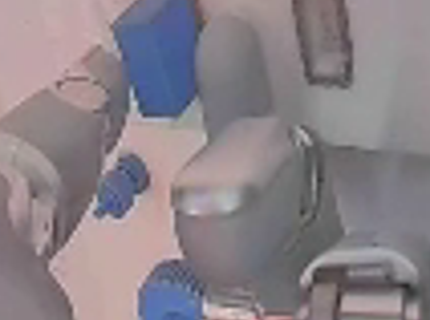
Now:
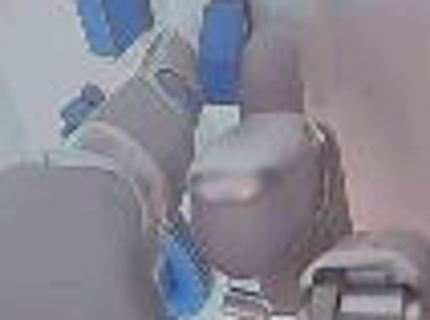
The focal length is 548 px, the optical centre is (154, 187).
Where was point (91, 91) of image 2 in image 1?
[129, 159]
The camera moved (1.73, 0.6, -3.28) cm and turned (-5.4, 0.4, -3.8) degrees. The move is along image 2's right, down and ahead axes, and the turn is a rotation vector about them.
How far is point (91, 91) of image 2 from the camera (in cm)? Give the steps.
In image 1: (129, 159)
Lens distortion: too large to triangulate
Estimated depth ≈ 21.7 cm
